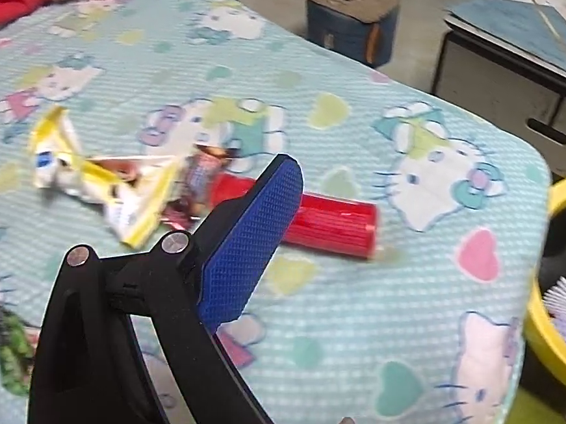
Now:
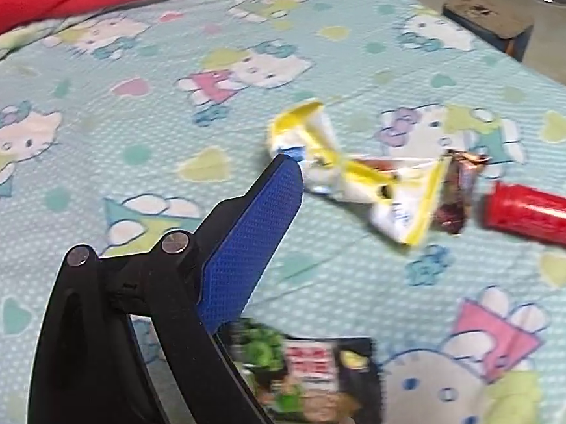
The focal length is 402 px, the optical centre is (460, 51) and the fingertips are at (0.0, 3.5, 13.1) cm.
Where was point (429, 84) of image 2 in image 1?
[204, 78]
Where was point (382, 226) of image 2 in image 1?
[113, 227]
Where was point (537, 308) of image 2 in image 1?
[252, 319]
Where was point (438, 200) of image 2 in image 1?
[167, 198]
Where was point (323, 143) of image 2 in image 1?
[70, 147]
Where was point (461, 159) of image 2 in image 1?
[204, 154]
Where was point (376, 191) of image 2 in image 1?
[107, 191]
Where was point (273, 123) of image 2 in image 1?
[35, 132]
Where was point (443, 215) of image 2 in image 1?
[171, 214]
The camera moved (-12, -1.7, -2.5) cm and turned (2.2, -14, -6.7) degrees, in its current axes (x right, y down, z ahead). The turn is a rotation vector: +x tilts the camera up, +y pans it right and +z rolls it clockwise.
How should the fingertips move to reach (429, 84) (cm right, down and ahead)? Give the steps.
In image 1: (204, 78)
Lens distortion: too large to triangulate
Estimated depth ≈ 37.0 cm
Right of the camera = (x - centre x) * depth / focal length = (429 - 460) * 37.0 / 402 = -2.9 cm
Down from the camera = (y - centre y) * depth / focal length = (84 - 51) * 37.0 / 402 = 3.0 cm
Offset = (right, down, depth) - fingertips = (-2.9, 3.0, 37.0) - (0.0, 3.5, 13.1) = (-2.9, -0.5, 23.9) cm
Would closing now pinch that exact spot? no
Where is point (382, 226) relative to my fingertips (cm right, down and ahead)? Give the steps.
In image 1: (113, 227)
Lens distortion: too large to triangulate
Estimated depth ≈ 20.9 cm
Right of the camera ≈ -4.4 cm
Down from the camera ≈ 9.9 cm
Offset = (right, down, depth) - fingertips = (-4.4, 9.9, 20.9) - (0.0, 3.5, 13.1) = (-4.4, 6.4, 7.8) cm
Would closing now pinch that exact spot? no
